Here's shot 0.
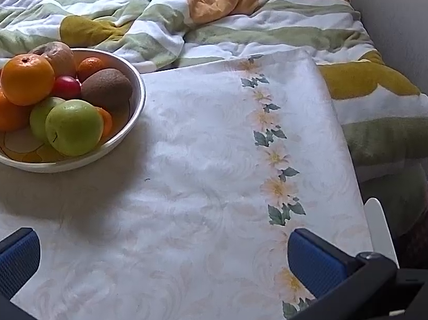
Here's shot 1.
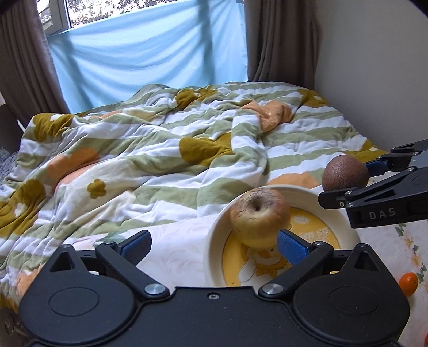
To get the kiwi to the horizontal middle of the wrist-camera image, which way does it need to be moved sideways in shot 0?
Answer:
right
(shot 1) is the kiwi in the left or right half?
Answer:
right
